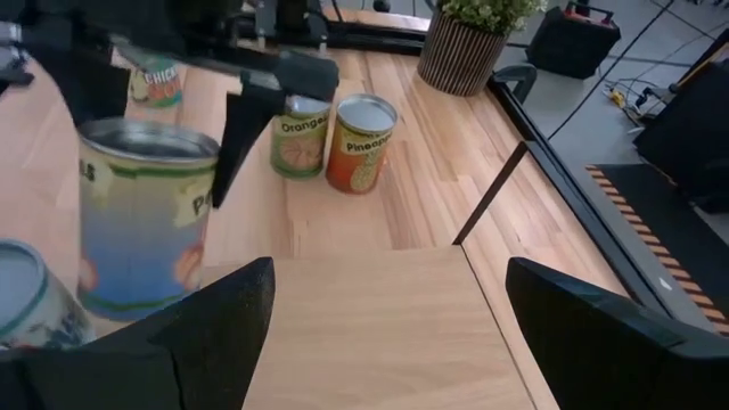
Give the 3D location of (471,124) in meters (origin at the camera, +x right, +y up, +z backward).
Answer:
(0.180, 0.138, -0.606)

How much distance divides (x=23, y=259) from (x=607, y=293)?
27.2cm

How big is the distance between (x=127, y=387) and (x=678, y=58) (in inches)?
177.03

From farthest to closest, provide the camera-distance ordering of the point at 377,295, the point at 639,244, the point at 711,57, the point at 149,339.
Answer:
the point at 711,57, the point at 639,244, the point at 377,295, the point at 149,339

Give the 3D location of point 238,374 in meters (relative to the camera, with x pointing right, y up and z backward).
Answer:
(-0.027, -0.037, -0.082)

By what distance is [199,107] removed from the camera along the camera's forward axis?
1.657ft

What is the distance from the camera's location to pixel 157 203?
0.188 metres

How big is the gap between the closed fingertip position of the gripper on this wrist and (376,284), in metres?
0.226

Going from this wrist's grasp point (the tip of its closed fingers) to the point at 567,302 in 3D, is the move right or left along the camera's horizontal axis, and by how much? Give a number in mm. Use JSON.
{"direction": "right", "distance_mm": 35}

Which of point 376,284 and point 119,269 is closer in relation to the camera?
point 119,269

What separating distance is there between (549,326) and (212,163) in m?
0.187

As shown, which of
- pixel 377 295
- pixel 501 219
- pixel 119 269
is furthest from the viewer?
pixel 501 219

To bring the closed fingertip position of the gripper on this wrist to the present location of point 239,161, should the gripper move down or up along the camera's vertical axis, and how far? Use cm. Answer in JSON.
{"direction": "up", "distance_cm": 4.7}

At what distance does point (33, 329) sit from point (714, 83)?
2.783m

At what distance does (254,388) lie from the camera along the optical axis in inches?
10.14

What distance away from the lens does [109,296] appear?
198 mm

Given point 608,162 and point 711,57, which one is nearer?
point 608,162

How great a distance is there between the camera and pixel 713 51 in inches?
98.31

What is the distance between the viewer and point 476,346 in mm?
308

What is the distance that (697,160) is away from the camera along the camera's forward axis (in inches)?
79.30

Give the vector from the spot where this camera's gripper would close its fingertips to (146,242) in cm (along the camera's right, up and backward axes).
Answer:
(-12.3, 0.1, -8.3)

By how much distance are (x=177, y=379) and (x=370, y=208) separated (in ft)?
1.272

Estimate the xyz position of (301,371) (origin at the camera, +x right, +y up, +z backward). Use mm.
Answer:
(-44, -120, -270)

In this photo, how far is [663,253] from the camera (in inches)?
68.69

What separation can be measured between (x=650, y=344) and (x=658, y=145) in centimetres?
280.1

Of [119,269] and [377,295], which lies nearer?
[119,269]

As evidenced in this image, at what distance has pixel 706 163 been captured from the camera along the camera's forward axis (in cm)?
197.2
